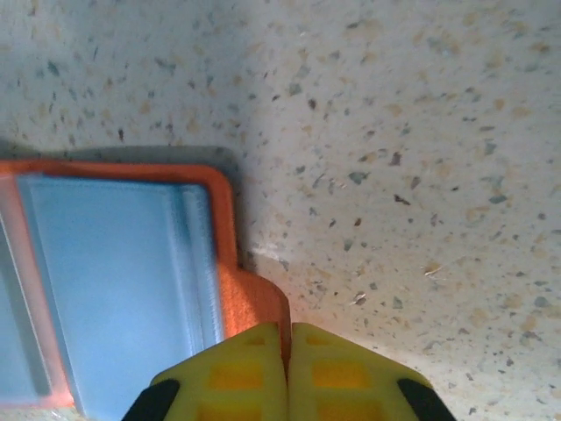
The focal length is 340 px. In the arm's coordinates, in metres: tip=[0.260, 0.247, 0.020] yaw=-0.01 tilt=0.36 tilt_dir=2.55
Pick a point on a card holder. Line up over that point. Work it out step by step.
Card holder: at (124, 249)
Where the gripper would land: (297, 319)
Error right in the picture ~ -0.052 m
Error up in the picture ~ 0.020 m
Picture right, in the arm's axes = (cos(yaw), sin(yaw)) = (cos(-0.01), sin(-0.01)) = (1.000, -0.010)
Picture up, in the arm's axes = (-sin(yaw), cos(yaw)) = (0.010, 1.000)
Move = error right * picture right + error up * picture up = -0.052 * (1.000, -0.010) + 0.020 * (0.010, 1.000) = (-0.052, 0.021) m
Target = tip + move = (0.260, 0.247) + (-0.052, 0.021) = (0.208, 0.268) m
Length of the move = sqrt((-0.052)**2 + 0.021**2) = 0.056 m
Lined up before the move (within 0.02 m)? 0.056 >= 0.02, so no
